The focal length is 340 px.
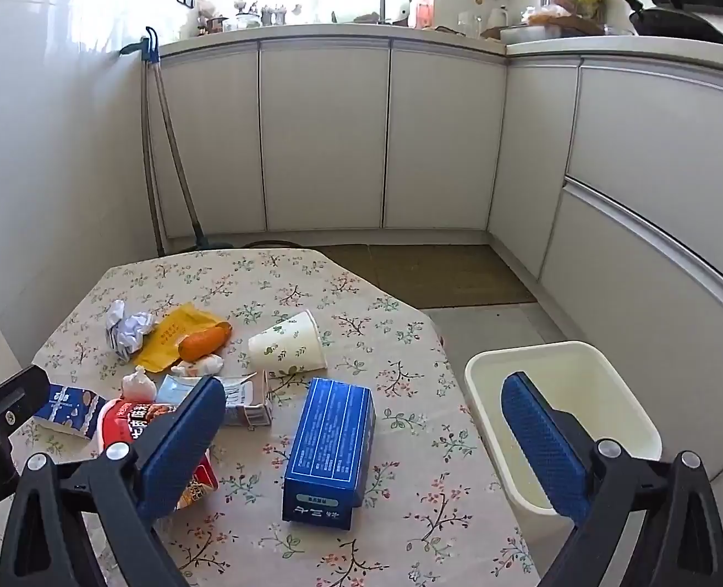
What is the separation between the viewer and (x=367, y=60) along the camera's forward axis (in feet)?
2.795

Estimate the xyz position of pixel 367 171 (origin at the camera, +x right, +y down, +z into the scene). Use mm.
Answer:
(18, -396, 1053)

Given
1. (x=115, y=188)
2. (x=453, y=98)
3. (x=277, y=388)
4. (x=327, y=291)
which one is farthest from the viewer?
(x=453, y=98)

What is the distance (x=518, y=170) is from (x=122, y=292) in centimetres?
109.0

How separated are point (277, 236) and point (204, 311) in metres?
0.747

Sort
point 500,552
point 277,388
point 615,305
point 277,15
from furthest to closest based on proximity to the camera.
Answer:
point 277,15
point 615,305
point 277,388
point 500,552

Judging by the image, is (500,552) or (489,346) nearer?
(500,552)

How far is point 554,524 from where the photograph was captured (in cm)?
23.2

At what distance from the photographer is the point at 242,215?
1091 millimetres

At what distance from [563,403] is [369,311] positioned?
335mm

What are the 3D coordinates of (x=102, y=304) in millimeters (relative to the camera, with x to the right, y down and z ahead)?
(-444, 22, 456)

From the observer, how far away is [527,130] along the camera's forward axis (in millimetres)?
844

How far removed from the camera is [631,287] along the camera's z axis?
523 millimetres

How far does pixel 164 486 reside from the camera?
65 mm

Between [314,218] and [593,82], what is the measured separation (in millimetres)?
946

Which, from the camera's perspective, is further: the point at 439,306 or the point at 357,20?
the point at 357,20

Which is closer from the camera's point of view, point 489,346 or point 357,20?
point 489,346

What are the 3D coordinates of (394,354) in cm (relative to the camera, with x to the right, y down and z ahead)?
(4.0, 7.4, 40.3)

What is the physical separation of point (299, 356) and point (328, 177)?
824mm

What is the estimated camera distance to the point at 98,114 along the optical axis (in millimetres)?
588

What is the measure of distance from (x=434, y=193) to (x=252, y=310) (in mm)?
858

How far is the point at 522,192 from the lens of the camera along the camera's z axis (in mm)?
934

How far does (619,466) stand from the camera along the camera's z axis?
54mm
